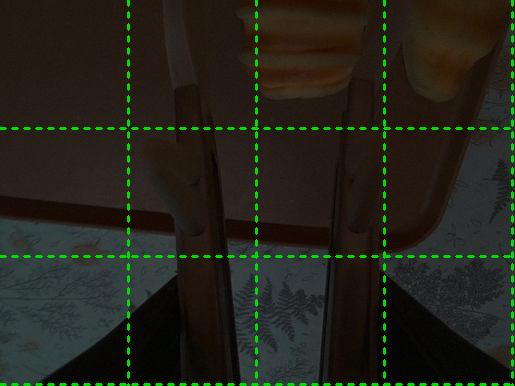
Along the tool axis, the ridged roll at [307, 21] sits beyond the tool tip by 10.1 cm.
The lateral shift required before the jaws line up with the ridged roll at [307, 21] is 1.4 cm right.
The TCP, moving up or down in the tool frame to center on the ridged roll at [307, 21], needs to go 6.0 cm up.
